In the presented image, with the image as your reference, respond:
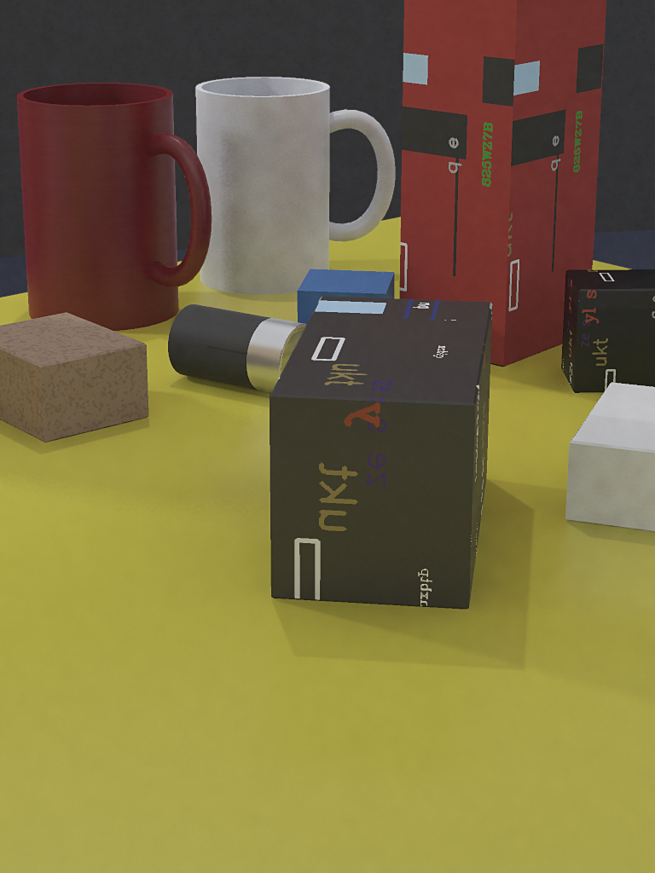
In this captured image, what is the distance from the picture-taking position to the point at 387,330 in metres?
0.640

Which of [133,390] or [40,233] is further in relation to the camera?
[40,233]

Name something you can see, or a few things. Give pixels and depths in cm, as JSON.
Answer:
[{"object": "mug", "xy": [276, 180], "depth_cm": 94.1}]

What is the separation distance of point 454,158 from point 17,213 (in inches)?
110.97

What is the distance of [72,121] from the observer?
0.859 m

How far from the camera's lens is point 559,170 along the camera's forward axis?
2.746 ft

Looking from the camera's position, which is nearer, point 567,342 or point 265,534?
point 265,534

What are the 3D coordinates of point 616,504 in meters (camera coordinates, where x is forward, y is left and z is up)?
(0.650, -0.105, -0.025)

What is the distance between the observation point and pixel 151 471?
0.707 meters

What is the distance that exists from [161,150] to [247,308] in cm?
10.6

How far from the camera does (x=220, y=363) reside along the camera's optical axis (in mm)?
795

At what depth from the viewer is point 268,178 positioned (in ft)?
3.085

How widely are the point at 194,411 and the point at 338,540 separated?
207 millimetres

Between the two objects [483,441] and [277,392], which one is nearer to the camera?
[277,392]

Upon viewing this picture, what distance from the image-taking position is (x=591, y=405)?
2.579ft

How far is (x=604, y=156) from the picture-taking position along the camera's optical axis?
3.733 meters

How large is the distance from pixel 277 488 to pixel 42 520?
119 mm

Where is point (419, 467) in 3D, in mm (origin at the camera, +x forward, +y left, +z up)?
(572, -29, -10)
